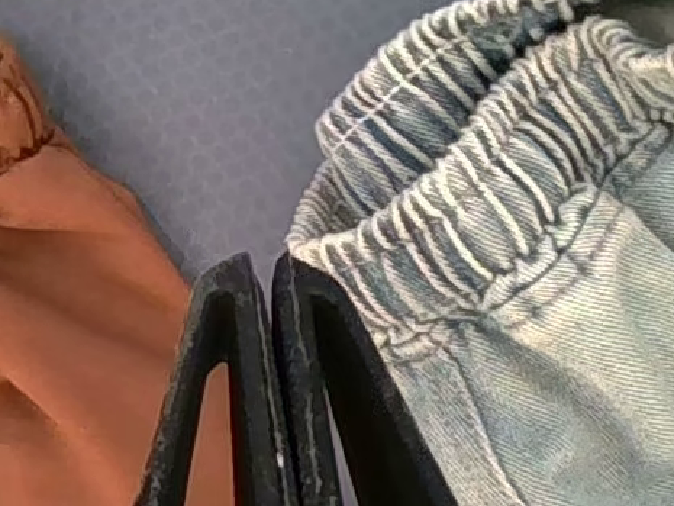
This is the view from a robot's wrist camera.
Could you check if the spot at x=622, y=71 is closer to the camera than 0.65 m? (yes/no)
Yes.
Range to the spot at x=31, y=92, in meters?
About 0.329 m.
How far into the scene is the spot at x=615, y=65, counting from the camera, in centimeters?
The camera is 26.5 cm from the spot at x=615, y=65.
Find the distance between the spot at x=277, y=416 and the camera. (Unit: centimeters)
Depth: 9.9 cm.
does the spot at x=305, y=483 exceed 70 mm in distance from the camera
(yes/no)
Yes.
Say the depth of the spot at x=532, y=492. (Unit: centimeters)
26.4 cm from the camera.
